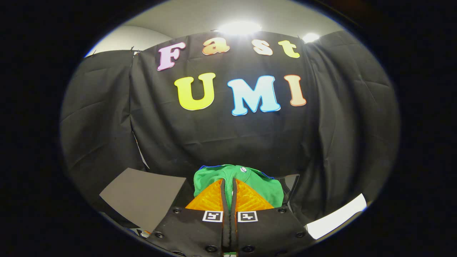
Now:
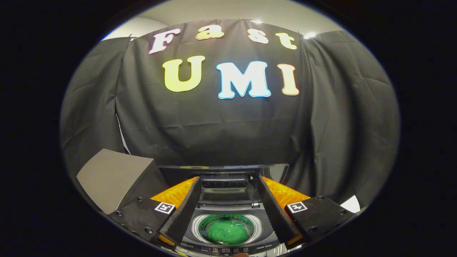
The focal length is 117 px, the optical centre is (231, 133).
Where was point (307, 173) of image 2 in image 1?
[318, 177]
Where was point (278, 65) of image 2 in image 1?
[285, 77]
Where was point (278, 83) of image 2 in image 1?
[286, 95]
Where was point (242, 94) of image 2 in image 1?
[254, 110]
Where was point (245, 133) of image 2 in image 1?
[260, 145]
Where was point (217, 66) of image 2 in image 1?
[228, 83]
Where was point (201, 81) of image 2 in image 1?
[214, 99]
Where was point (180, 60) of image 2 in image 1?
[192, 78]
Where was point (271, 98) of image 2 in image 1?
[281, 111]
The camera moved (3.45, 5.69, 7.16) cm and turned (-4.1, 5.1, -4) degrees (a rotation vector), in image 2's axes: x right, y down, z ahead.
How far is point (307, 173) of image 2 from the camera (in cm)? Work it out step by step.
In image 1: (318, 177)
Lens distortion: too large to triangulate
Depth by eye: about 77.7 cm
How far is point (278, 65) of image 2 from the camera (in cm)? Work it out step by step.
In image 1: (285, 77)
Lens distortion: too large to triangulate
Depth by eye: about 68.6 cm
